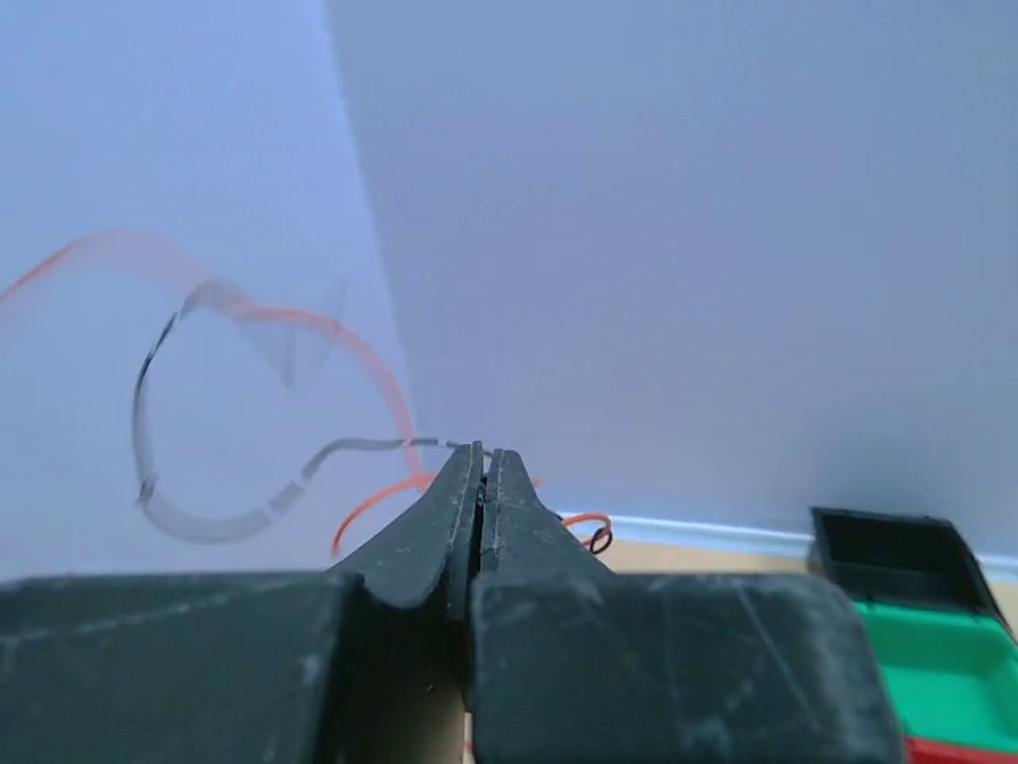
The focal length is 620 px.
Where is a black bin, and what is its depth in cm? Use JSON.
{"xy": [902, 561], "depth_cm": 66.9}
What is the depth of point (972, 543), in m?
0.694
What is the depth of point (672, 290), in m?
0.584
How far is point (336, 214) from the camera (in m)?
0.545
